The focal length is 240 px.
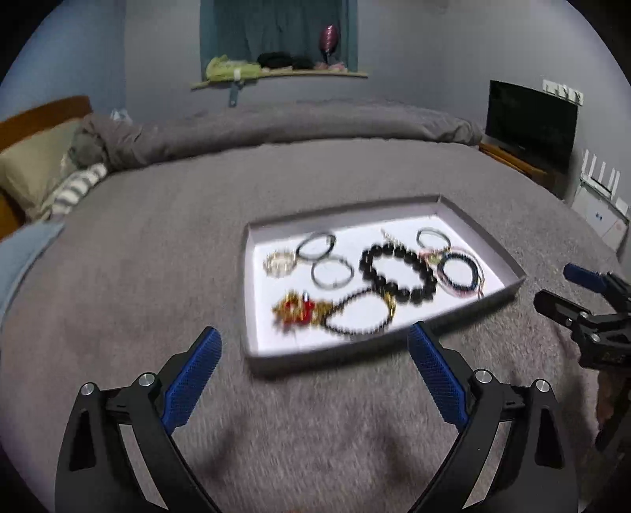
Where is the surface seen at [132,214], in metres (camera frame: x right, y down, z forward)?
(-0.401, -0.101, 0.415)

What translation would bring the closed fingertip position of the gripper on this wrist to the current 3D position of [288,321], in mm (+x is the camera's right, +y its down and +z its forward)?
(-23, 18, 74)

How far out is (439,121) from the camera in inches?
31.33

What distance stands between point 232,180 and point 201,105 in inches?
72.94

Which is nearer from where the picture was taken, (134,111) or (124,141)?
(124,141)

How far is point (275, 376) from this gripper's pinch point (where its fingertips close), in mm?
81

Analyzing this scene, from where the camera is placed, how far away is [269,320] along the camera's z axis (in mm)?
221

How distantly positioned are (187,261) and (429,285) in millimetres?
293

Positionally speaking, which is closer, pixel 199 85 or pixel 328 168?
pixel 328 168

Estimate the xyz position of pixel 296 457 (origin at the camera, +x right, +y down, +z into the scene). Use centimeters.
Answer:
(-1.3, 13.3, 12.4)

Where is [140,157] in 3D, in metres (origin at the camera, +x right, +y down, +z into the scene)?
(-0.643, -0.378, 0.662)

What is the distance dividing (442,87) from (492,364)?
256.7 centimetres

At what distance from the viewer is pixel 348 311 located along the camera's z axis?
225 millimetres

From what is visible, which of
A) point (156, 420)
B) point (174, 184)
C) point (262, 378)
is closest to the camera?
point (156, 420)

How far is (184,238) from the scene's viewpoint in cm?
33.1

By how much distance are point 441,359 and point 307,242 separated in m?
0.247

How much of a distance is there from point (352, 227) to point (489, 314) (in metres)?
0.211

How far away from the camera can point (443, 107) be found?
1.786 m

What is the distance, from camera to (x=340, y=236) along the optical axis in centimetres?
31.8

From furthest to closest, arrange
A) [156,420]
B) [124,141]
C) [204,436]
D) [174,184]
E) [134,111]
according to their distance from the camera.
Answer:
[134,111] → [124,141] → [174,184] → [204,436] → [156,420]

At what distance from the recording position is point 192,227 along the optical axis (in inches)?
13.99

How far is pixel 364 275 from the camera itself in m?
0.254

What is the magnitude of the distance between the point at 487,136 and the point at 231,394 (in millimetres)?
1970

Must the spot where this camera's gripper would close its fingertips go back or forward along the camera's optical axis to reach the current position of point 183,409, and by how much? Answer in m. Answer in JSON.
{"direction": "back", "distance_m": 0.065}

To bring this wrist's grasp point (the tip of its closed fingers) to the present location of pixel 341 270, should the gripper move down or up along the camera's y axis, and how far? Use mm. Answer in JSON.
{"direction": "up", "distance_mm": 24}

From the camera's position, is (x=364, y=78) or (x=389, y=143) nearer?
(x=389, y=143)

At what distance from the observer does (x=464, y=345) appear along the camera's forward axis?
0.596 feet
